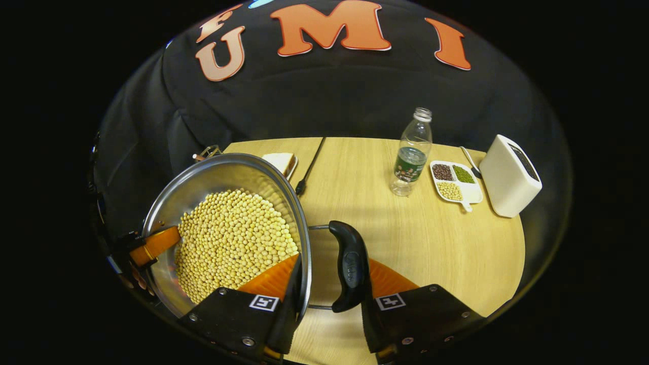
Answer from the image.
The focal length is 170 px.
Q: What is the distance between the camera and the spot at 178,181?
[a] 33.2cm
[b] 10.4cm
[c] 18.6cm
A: c
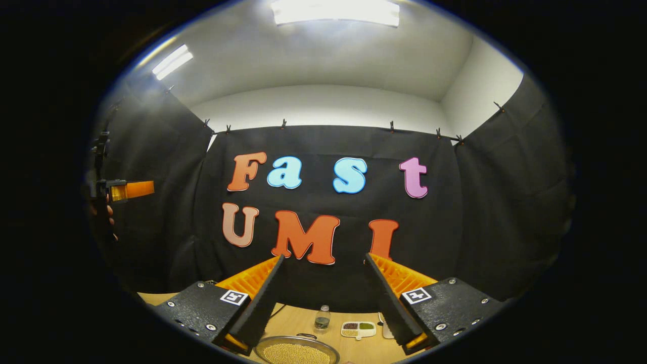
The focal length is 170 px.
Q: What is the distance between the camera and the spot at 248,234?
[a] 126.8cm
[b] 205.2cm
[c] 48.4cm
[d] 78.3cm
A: d
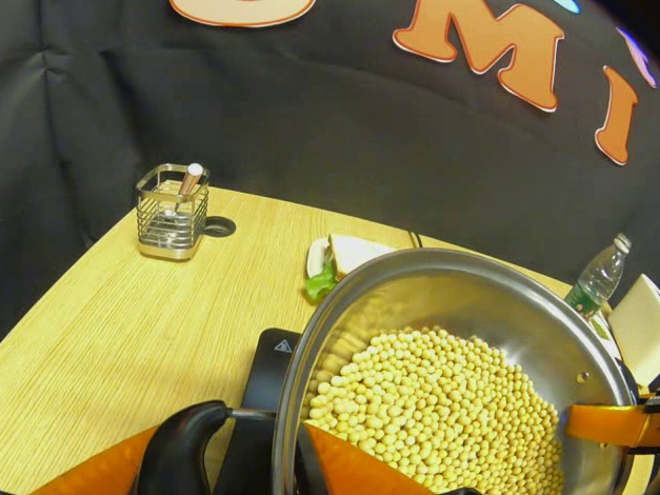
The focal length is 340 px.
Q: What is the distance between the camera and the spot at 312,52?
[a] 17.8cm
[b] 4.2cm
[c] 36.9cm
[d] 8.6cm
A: c
